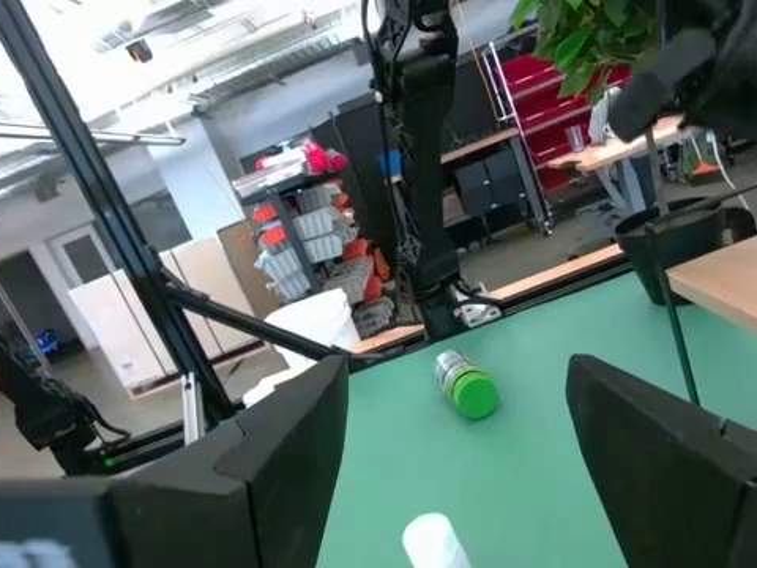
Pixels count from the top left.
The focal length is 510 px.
Operator: What distance is the green cap at (473, 395) from the robot's fingertips?
Robot: Distance is 16.6 inches.
Operator: What distance is the labelled white bottle at (439, 535) from the robot's fingertips?
Robot: Distance is 9.3 inches.
